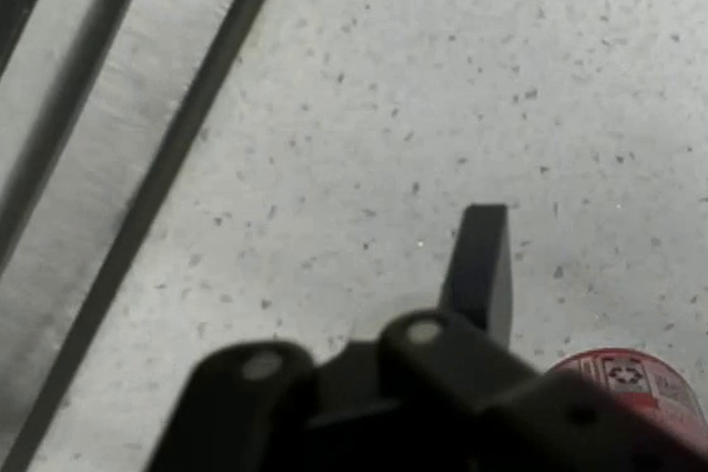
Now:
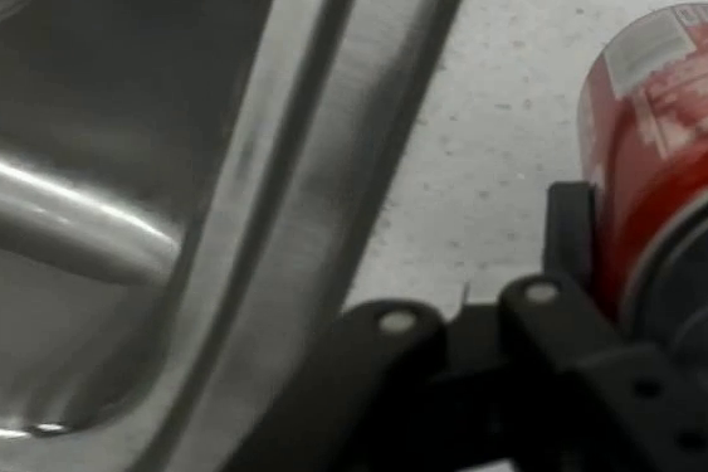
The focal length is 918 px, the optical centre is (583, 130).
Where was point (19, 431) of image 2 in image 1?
out of view
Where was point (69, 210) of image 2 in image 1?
out of view
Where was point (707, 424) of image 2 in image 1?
on the gripper
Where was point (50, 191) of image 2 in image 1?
out of view
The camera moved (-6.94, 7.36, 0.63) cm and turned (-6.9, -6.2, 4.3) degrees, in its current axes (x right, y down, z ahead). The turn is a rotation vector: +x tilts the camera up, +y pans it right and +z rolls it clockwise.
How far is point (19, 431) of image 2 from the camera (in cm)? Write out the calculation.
In image 1: out of view, so can't triangulate
Depth ≈ 32.1 cm
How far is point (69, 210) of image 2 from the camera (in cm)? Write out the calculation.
In image 1: out of view, so can't triangulate
Depth ≈ 41.5 cm
